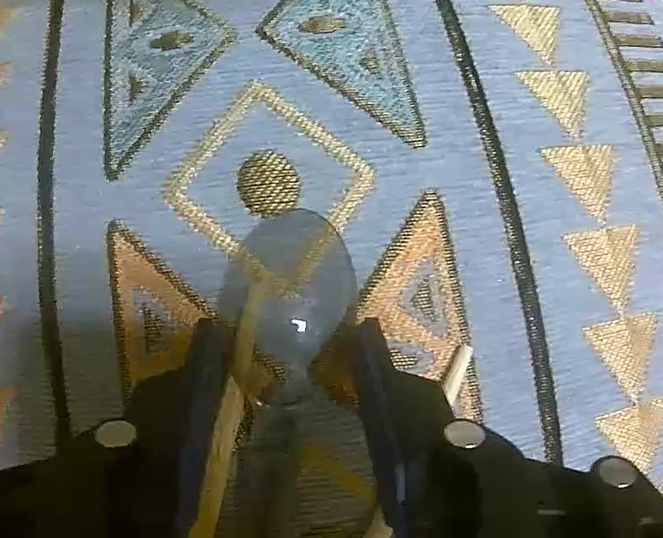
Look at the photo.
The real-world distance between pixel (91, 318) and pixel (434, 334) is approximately 0.09 meters.
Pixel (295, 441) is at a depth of 0.13 meters.
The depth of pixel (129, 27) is 0.15 meters.
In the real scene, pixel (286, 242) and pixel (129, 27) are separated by 0.09 meters, point to point.
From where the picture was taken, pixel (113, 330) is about 0.13 meters away.
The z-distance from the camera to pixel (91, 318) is 0.13 meters.
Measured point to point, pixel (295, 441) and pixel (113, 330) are 0.06 meters apart.
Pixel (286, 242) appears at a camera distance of 0.14 meters.
